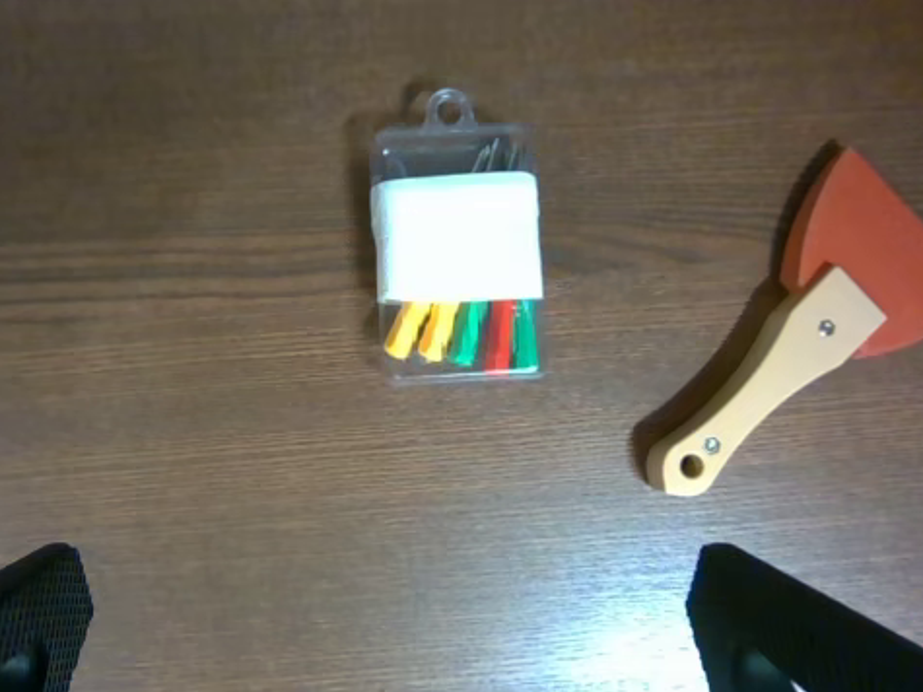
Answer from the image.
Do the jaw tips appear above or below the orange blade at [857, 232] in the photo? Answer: The jaw tips appear below the orange blade at [857, 232] in the photo.
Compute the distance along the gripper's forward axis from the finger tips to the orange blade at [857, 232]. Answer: I'd say 21.7 cm.
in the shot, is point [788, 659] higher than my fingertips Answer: No.
